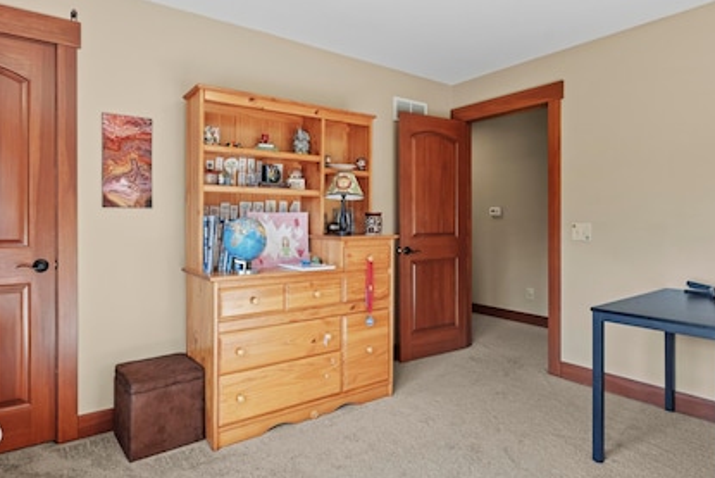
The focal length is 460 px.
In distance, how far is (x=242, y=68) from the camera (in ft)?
9.91

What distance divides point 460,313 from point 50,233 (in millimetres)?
3401

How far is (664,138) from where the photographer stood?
317 centimetres

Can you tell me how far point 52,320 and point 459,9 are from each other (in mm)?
3001

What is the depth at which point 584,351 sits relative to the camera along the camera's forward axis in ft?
11.7

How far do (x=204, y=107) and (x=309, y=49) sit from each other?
3.81 feet

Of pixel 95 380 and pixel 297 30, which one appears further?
pixel 297 30

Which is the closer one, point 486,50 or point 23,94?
point 23,94

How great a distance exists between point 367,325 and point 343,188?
932 mm

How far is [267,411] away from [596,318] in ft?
5.89

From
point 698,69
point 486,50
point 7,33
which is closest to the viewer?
point 7,33

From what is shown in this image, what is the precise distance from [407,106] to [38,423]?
3551mm

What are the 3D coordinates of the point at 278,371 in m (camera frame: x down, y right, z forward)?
(0.75, -0.46, 2.60)

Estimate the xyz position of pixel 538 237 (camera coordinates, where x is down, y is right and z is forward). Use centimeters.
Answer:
(-3, 200, 537)

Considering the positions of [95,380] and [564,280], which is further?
[564,280]

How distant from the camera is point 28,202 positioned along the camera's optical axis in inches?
89.1

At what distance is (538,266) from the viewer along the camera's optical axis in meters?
5.37

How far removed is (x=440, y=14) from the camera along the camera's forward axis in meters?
2.97

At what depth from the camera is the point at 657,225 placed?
10.6ft

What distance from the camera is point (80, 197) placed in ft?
7.87

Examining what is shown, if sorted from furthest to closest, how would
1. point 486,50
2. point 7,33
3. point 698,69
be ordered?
point 486,50, point 698,69, point 7,33

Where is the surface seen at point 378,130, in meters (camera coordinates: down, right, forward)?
(-0.93, 0.16, 3.92)

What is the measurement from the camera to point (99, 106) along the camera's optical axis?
8.01 feet
